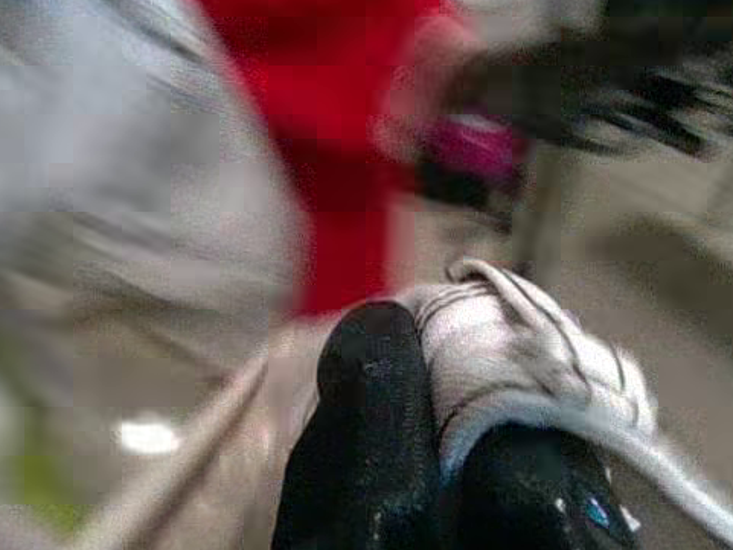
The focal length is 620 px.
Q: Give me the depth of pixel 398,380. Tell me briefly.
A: 0.069 metres, roughly.
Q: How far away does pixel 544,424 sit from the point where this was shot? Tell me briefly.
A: 0.065 metres.
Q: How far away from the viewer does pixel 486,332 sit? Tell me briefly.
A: Estimated at 0.079 metres.
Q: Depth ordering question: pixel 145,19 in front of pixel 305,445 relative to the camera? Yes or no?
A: No
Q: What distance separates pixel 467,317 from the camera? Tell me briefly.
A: Approximately 0.083 metres.
